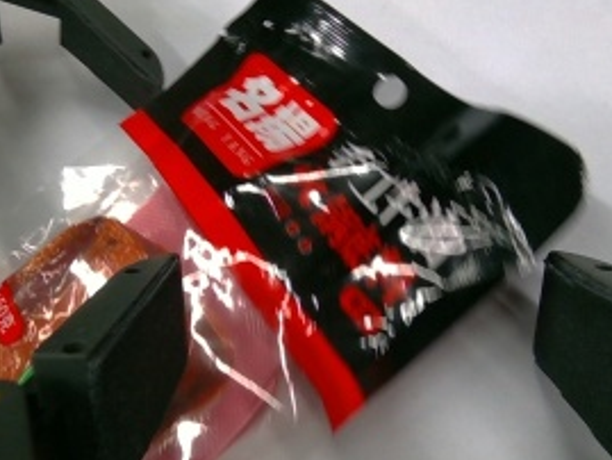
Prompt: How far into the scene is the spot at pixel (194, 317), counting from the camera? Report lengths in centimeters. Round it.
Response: 11 cm or so.

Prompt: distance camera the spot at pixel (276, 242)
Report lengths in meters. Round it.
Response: Roughly 0.11 m from the viewpoint.

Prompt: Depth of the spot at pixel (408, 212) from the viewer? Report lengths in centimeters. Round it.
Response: I'd estimate 11 cm.

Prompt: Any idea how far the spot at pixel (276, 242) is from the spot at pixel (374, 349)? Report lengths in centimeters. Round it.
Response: About 3 cm apart.

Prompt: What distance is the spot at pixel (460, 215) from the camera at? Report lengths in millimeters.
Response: That's 106 mm.

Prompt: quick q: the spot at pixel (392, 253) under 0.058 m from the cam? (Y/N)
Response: N

